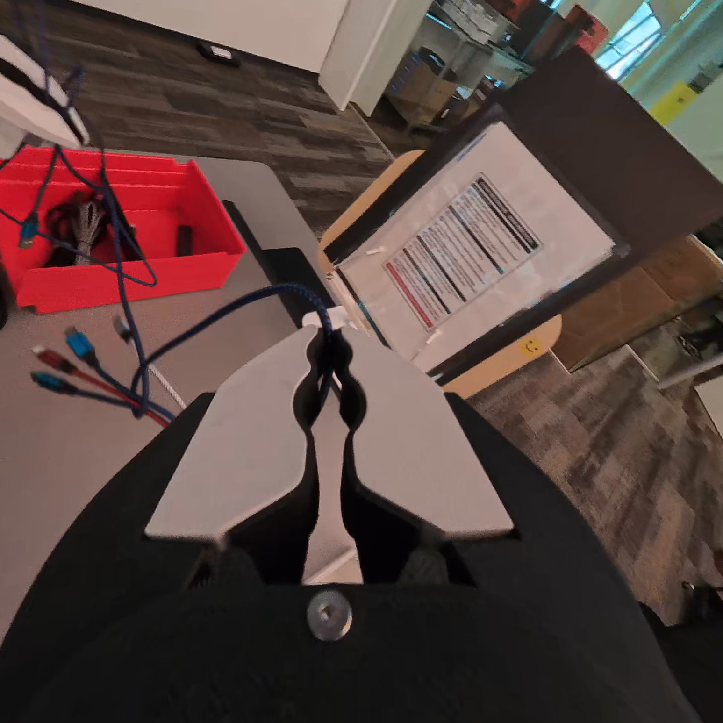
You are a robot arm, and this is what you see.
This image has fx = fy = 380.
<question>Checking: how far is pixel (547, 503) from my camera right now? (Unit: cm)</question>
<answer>Pixel (547, 503) sits about 7 centimeters away.</answer>
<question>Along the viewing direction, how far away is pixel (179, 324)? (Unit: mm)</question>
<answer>That's 569 millimeters.</answer>
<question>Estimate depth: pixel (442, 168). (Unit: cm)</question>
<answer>51 centimeters from the camera.</answer>
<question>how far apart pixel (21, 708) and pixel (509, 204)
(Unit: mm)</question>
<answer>Approximately 542 millimeters.</answer>
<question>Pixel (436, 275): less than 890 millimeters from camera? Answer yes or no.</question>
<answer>Yes</answer>
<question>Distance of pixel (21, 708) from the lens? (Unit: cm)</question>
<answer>About 4 centimeters from the camera.</answer>
